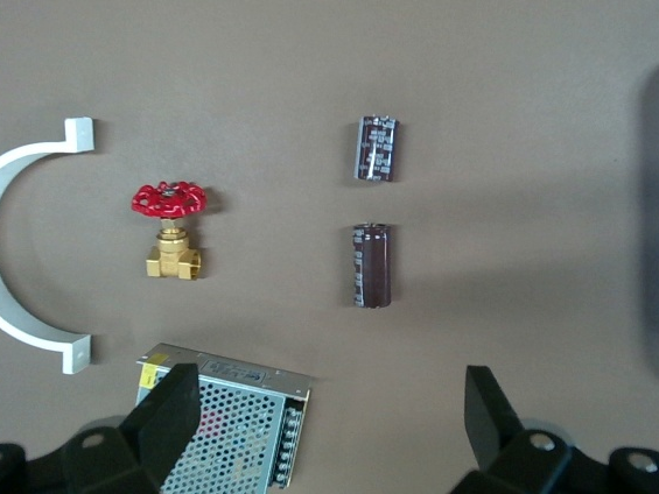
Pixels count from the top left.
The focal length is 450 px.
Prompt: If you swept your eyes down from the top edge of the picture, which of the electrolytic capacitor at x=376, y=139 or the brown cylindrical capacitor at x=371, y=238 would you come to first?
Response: the electrolytic capacitor

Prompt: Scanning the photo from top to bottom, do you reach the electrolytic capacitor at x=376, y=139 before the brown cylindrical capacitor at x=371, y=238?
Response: yes

